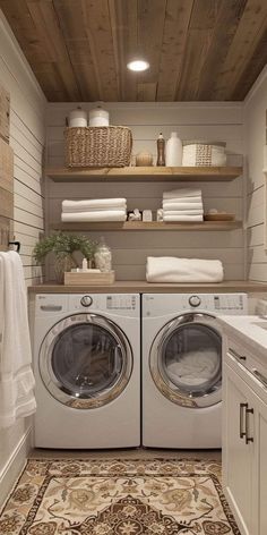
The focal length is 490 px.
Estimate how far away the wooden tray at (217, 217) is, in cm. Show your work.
Endpoints: (204, 217), (234, 217)
Real span ≈ 21.5 cm
Apparent span = 234 - 204 = 30 px
Distance from the camera = focal length × real span / apparent span = 490 × 21.5 / 30 = 351.2 cm
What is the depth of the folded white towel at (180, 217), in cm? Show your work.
Endpoints: (162, 218), (203, 218)
Real span ≈ 28.0 cm
Apparent span = 203 - 162 = 41 px
Distance from the camera = focal length × real span / apparent span = 490 × 28.0 / 41 = 334.6 cm
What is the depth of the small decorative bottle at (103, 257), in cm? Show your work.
Endpoints: (102, 238), (102, 271)
Real span ≈ 22.5 cm
Apparent span = 271 - 238 = 33 px
Distance from the camera = focal length × real span / apparent span = 490 × 22.5 / 33 = 334.1 cm
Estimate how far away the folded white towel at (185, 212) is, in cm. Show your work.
Endpoints: (164, 213), (203, 212)
Real span ≈ 27.4 cm
Apparent span = √((203 - 164)² + (213 - 212)²) = 39 px
Distance from the camera = focal length × real span / apparent span = 490 × 27.4 / 39 = 344.3 cm
